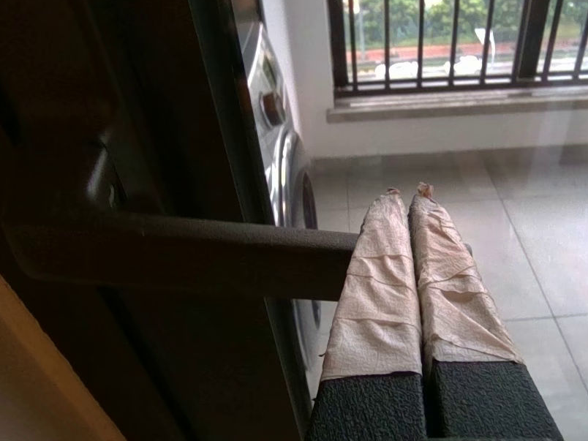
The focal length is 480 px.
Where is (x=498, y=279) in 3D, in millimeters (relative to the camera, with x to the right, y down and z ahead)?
(679, 197, 1492)

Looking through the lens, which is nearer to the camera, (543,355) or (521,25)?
(543,355)

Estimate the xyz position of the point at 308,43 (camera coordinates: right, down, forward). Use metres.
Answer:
(0.061, -0.653, 1.784)

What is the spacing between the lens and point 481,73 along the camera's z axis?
1894mm

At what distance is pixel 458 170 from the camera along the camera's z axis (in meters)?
1.970

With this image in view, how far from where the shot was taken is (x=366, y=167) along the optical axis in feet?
6.790

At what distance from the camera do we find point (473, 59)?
6.134 ft

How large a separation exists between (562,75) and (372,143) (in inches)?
33.22

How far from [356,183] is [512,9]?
2.969ft

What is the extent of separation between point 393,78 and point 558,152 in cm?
79.2

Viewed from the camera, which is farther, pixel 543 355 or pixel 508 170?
pixel 508 170

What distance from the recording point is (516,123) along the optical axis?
6.191 feet

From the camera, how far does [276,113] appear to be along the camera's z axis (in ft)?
2.735

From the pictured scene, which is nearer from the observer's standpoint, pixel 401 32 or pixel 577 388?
pixel 577 388

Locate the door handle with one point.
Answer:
(180,252)

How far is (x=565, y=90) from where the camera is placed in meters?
1.840

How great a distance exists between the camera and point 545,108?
1833 mm

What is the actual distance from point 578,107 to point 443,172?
60.8cm
